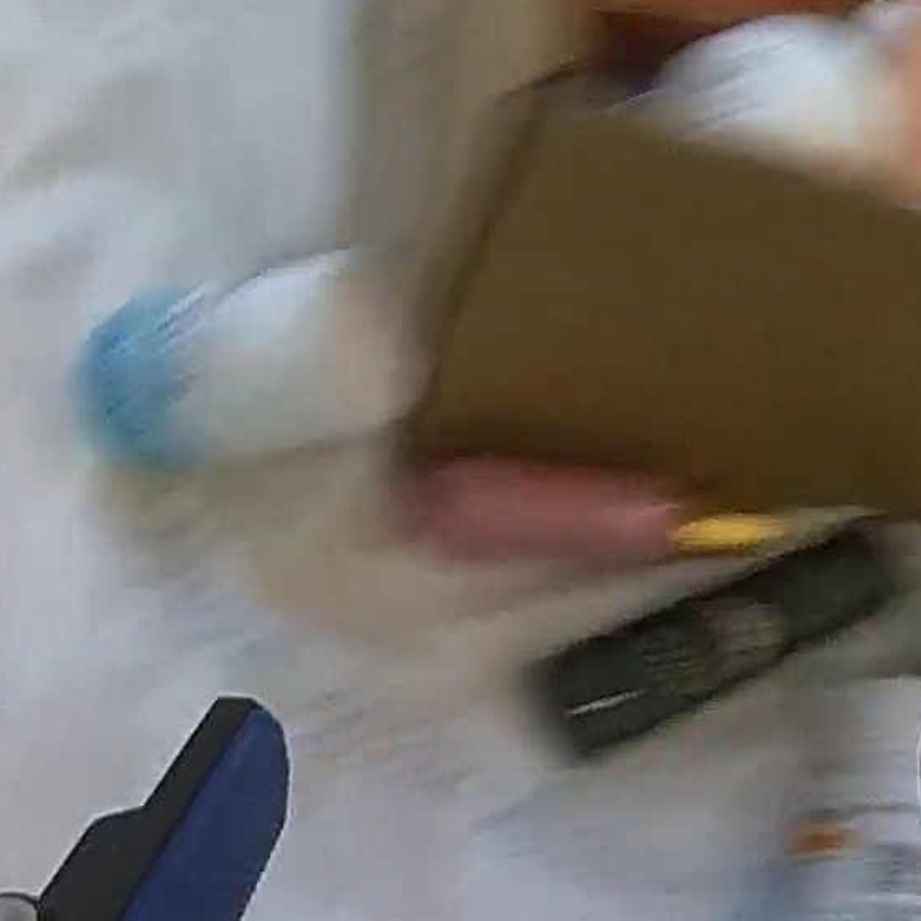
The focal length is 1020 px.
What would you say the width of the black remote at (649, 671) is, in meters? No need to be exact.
My estimate is 0.02 m.

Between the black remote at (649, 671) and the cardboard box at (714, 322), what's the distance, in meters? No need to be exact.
They're about 0.07 m apart.

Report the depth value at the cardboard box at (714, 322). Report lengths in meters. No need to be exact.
Its depth is about 0.14 m.

